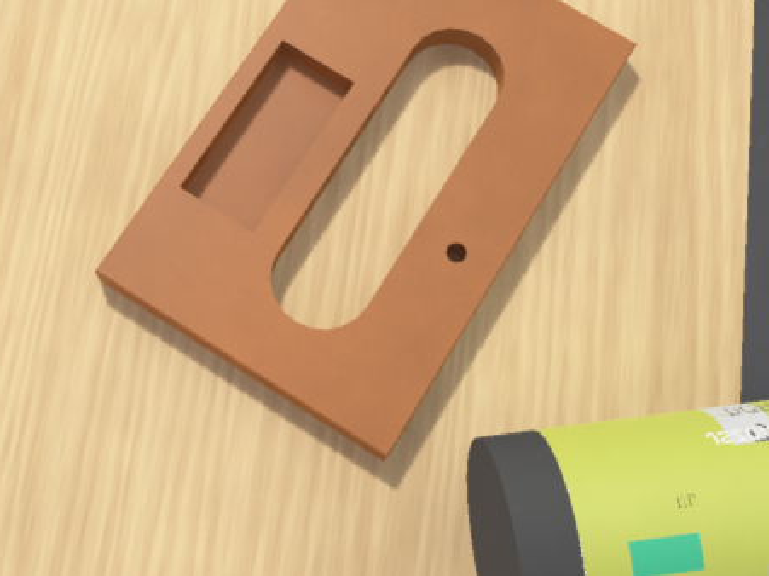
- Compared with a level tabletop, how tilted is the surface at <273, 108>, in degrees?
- Approx. 0 deg.
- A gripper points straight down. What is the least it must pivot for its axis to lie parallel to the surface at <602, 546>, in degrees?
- Approx. 87 deg.
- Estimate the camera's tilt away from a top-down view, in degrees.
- Approx. 15 deg.
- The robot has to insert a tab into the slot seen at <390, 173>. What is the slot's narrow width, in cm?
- Approx. 3 centimeters.
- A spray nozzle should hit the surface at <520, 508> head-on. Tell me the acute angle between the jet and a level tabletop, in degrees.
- Approx. 72 deg.
